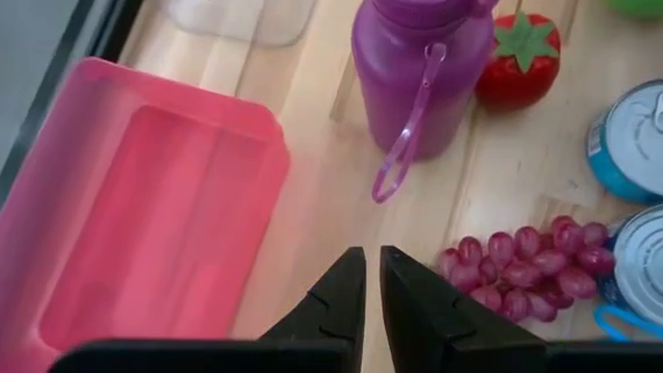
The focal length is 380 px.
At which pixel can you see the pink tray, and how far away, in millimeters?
(137, 214), 343 millimeters

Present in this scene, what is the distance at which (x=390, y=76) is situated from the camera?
0.183m

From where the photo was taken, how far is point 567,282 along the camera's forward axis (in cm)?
23.5

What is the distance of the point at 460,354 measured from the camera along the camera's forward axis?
54 millimetres

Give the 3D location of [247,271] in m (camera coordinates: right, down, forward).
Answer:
(-0.069, 0.070, 0.310)

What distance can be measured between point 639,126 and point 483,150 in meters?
0.103

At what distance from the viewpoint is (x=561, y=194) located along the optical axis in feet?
0.934

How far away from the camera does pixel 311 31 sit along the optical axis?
352 millimetres

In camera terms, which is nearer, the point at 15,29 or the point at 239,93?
the point at 239,93

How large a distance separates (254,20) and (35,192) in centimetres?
24.2

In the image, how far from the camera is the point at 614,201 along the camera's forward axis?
277 millimetres

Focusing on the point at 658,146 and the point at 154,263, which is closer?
the point at 658,146

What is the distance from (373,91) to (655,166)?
207 mm

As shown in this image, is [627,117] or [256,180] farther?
[256,180]

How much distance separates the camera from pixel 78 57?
1.241 ft

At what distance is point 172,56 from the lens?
14.75 inches

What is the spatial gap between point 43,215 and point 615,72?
1.599 feet

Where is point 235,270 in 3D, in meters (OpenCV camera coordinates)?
(-0.078, 0.068, 0.305)
